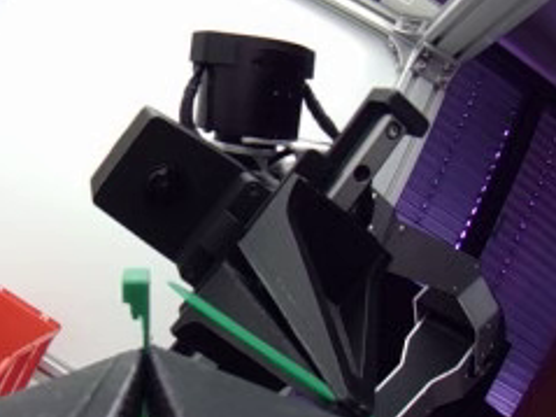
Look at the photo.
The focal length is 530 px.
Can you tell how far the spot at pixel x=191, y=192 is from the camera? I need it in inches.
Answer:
8.0 in.
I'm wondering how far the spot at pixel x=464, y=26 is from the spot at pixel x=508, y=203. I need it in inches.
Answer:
84.8 in.
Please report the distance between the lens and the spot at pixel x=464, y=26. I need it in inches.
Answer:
27.0 in.
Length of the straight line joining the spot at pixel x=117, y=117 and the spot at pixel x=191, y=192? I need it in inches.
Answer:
25.3 in.
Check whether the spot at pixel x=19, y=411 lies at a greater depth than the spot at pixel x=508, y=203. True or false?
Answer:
False.
